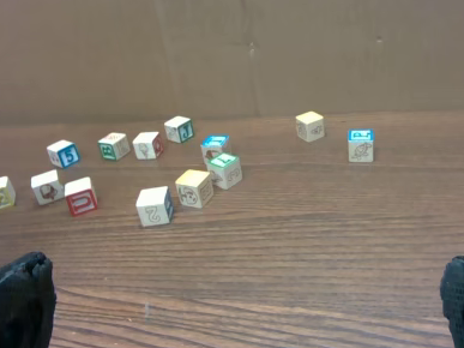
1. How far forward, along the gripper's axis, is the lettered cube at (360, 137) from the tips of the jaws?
About 35.9 cm.
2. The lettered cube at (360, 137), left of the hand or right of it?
Right.
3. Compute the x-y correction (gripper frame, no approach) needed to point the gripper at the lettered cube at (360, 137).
Right by 12.4 cm, then down by 13.3 cm.
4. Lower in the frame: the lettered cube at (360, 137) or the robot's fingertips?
The robot's fingertips.
